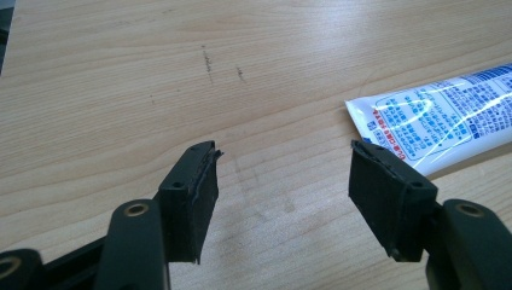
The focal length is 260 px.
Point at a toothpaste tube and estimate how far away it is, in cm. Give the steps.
Location: (441, 121)
Edge pixels: (429, 85), (447, 165)
Size in pixels = sqrt((447 - 429)^2 + (165 - 85)^2) = 82 px
True size ≈ 4.8 cm
Depth = focal length * true size / size in pixels = 260 * 4.8 / 82 = 15.2 cm
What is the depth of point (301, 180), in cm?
14.9
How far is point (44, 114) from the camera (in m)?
0.179
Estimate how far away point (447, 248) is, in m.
0.061
